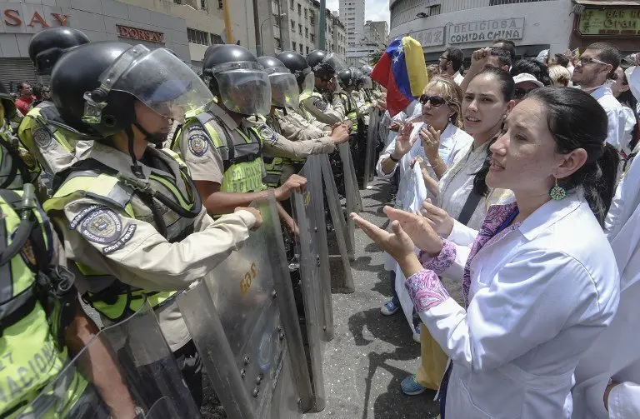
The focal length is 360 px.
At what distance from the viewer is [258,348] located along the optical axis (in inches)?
64.0

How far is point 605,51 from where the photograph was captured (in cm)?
364

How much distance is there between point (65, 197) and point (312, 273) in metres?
1.60

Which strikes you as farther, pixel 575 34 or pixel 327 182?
pixel 575 34

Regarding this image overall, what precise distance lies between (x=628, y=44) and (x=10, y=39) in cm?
3161

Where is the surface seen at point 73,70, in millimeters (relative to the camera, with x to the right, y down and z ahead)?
(-933, -527, 1382)

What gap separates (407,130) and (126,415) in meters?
2.73

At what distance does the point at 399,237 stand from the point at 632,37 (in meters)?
28.1

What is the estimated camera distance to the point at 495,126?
2.16 metres

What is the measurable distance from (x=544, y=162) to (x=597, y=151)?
0.17 metres

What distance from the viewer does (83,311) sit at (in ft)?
4.27

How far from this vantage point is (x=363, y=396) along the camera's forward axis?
2.57 m

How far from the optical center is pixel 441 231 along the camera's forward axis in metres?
1.98

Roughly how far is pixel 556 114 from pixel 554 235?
0.39 m

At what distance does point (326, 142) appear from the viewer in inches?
139

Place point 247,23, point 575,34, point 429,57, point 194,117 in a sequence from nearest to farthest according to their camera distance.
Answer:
point 194,117 → point 575,34 → point 429,57 → point 247,23

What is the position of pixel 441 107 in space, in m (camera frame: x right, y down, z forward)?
(0.95, -0.80, 2.87)

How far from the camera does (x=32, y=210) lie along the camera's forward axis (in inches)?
43.7

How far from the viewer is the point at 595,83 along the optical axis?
368 centimetres

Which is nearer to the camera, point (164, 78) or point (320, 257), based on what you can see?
point (164, 78)

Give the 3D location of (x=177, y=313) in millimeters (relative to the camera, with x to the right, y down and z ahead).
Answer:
(-635, 463, 1622)

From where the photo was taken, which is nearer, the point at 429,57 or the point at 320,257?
the point at 320,257

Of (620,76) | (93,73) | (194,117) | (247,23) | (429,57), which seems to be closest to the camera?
(93,73)
